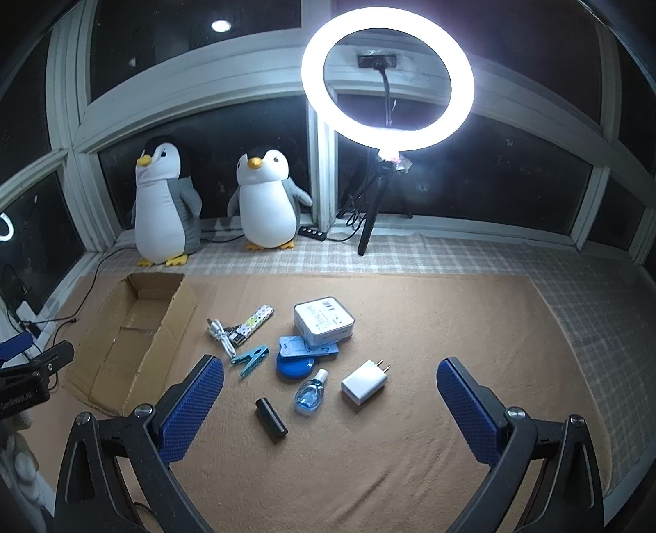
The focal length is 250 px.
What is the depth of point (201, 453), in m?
0.228
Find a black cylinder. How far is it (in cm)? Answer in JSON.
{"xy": [271, 420], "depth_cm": 25.8}
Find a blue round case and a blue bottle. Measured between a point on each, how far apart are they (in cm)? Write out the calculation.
Blue round case: pixel (295, 361), depth: about 31.9 cm
Blue bottle: pixel (309, 394), depth: about 28.9 cm
Offset in the image plane: about 3.9 cm
Depth offset = 31.9 - 28.9 = 3.0 cm
Total distance = sqrt(offset in the image plane^2 + depth offset^2) = sqrt(3.9^2 + 3.0^2) = 4.9 cm
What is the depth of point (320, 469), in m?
0.227
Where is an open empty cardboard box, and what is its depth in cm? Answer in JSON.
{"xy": [135, 340], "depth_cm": 34.0}
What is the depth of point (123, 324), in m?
0.360
